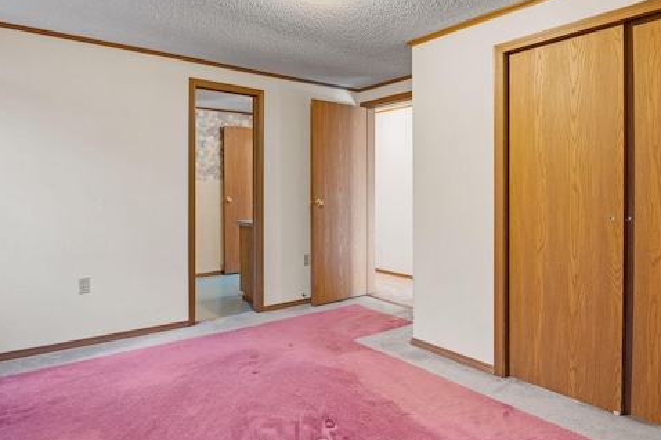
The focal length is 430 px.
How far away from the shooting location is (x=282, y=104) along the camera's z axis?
14.2 ft

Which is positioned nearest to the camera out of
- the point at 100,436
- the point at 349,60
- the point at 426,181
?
the point at 100,436

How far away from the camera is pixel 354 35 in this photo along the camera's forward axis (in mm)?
3188

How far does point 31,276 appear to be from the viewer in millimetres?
2948

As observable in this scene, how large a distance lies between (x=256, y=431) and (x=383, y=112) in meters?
5.31

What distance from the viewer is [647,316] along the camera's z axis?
2.27m

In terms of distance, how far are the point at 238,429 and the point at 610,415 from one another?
1.91 metres

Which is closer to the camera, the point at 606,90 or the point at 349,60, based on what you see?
the point at 606,90

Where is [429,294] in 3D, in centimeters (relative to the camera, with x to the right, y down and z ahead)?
(72, 54, 324)

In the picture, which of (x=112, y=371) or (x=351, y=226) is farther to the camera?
(x=351, y=226)

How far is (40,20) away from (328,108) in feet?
8.46

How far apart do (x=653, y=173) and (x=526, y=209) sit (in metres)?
0.65

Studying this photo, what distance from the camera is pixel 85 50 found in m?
3.12

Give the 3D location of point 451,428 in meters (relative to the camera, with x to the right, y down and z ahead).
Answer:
(0.59, 1.02, 2.17)

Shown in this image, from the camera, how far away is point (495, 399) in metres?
2.51

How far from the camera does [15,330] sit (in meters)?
2.90

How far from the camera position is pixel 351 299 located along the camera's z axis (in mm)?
4746

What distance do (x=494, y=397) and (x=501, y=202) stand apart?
3.80ft

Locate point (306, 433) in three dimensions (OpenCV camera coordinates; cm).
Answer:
(-12, 102, 207)

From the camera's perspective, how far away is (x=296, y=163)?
14.5 ft

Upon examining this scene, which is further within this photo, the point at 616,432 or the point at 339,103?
the point at 339,103

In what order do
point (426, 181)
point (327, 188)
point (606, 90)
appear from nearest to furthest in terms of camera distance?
1. point (606, 90)
2. point (426, 181)
3. point (327, 188)

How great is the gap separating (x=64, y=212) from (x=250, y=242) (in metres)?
1.93
